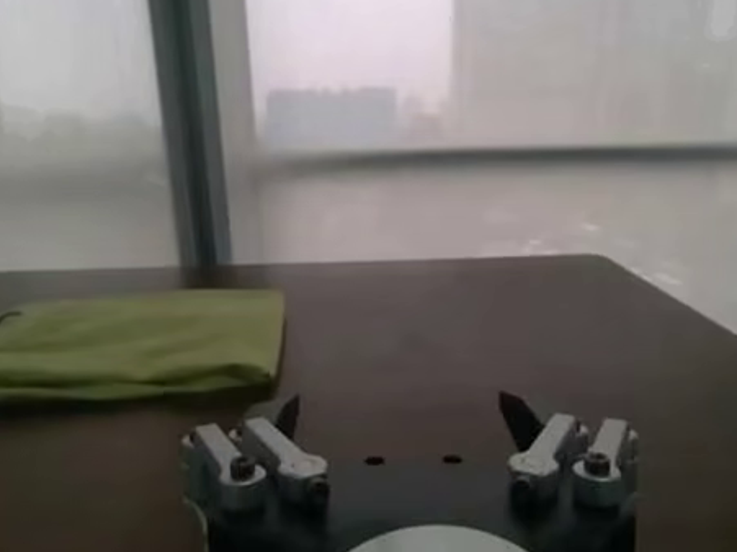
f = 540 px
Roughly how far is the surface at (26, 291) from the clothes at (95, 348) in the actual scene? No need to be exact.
12 in
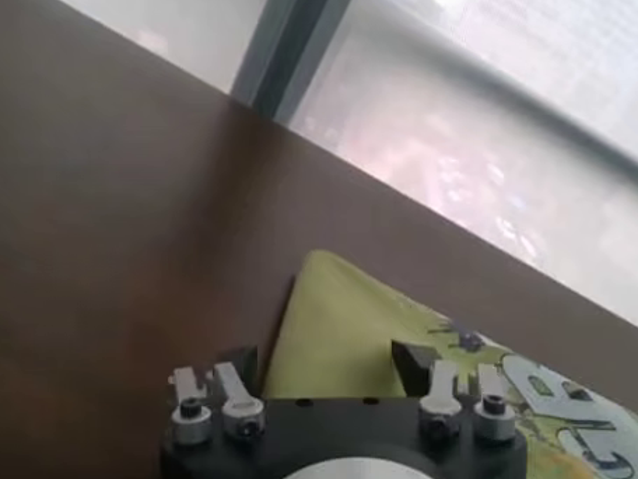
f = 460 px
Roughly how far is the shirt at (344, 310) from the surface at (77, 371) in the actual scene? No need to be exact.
6 in
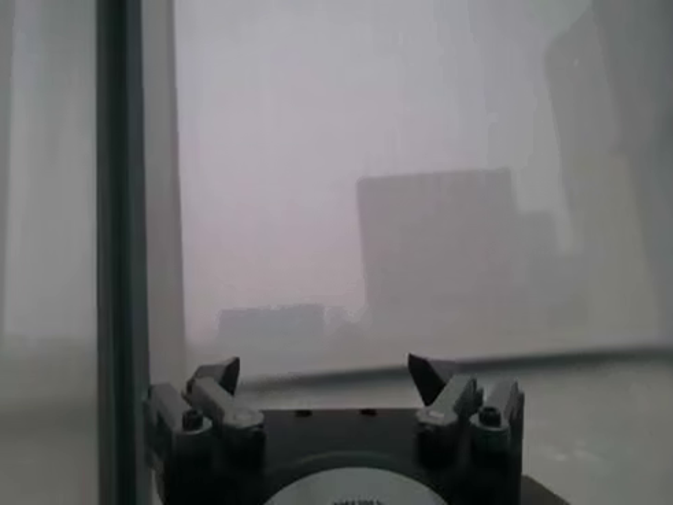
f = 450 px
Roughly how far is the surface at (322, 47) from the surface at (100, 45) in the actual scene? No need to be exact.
19 in
